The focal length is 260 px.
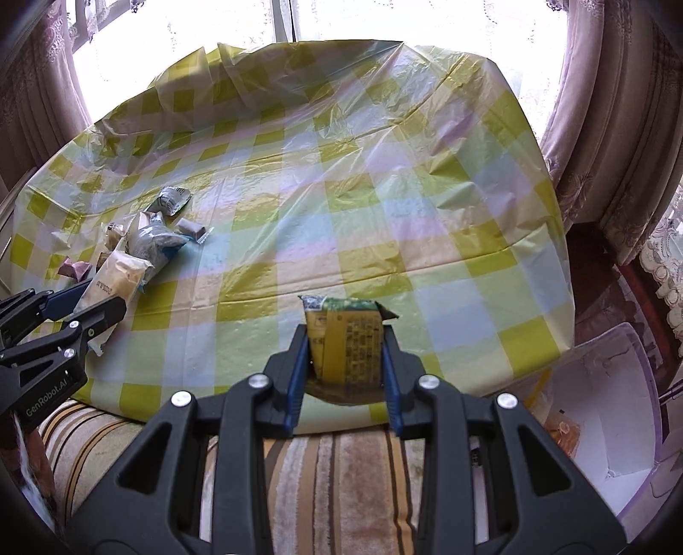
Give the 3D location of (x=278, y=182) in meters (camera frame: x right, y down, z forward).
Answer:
(-0.086, -0.109, 0.320)

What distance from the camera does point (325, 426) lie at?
153 millimetres

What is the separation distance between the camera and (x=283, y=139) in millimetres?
409

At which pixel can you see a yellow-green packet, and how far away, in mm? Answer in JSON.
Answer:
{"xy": [346, 342], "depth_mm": 107}

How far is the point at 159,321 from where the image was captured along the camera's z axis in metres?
0.203

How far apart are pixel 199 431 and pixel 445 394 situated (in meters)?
0.080

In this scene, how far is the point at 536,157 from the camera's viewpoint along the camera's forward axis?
19.8 centimetres

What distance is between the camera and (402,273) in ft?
0.729

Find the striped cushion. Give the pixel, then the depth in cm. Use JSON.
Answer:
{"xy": [342, 470], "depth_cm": 11.9}

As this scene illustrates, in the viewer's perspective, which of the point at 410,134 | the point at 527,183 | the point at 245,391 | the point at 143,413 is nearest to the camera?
the point at 245,391

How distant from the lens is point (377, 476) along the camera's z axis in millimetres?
116

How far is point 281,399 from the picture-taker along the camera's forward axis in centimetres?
7.4

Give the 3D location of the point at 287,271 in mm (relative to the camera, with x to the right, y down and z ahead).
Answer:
(-52, 5, 231)

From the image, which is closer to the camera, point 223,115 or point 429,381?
point 429,381

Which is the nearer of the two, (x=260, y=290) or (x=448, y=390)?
(x=448, y=390)

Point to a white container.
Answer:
[615, 410]

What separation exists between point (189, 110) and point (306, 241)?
0.501 m

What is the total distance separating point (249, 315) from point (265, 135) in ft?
1.205

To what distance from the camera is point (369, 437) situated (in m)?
0.147

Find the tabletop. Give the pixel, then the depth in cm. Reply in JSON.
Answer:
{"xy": [384, 205], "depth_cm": 27.4}

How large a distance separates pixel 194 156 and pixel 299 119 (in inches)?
8.59
